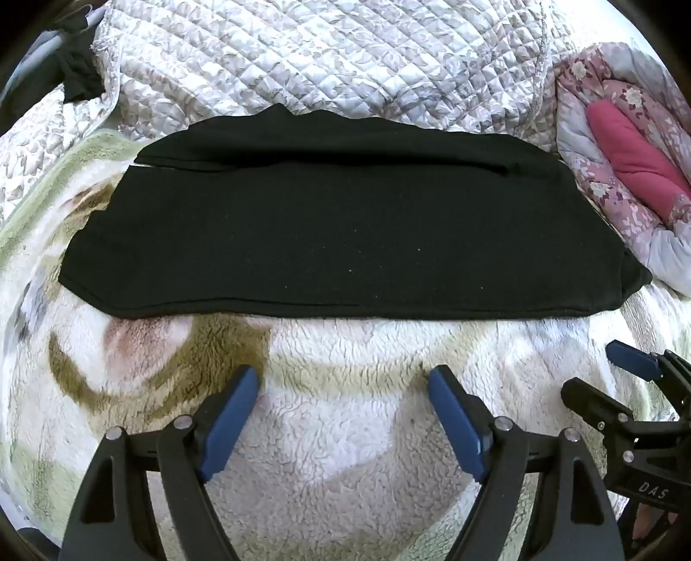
**camera to the fleece blanket at [346, 432] longer than camera to the surface at [366, 343]? True or false?**
false

**what is distance of the surface at [220, 505] to the camera
Measure in centimeters.**
7.4

**Is the surface at [326, 517] nearer to the camera than the surface at [175, 387], or the other way round?**
surface at [326, 517]

